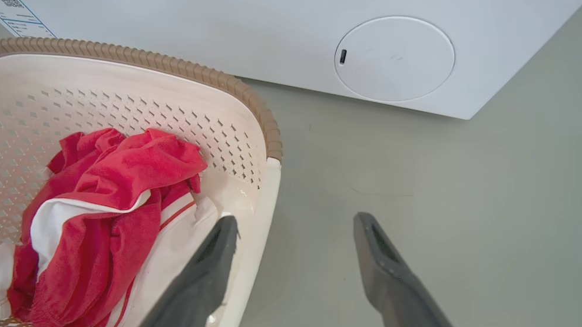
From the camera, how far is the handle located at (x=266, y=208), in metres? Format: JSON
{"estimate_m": 0.174}
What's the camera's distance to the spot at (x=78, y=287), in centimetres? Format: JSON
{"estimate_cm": 22.5}
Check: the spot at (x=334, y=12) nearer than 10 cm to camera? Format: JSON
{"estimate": false}
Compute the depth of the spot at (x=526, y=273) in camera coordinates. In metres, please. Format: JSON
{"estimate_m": 0.302}
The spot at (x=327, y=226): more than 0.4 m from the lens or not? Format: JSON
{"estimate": false}
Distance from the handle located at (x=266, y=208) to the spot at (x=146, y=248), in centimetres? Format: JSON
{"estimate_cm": 14.1}
